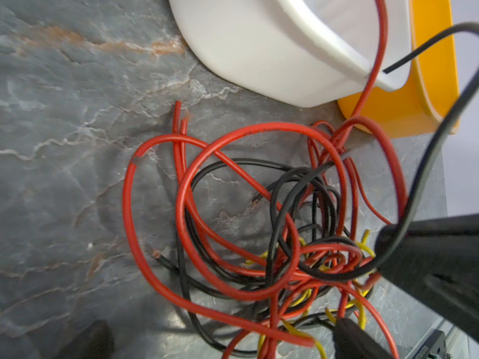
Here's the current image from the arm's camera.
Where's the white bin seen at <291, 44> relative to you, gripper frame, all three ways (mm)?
right 33mm, up 97mm, forward 55mm
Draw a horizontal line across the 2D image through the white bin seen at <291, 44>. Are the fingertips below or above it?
below
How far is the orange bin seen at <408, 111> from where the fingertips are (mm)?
218mm
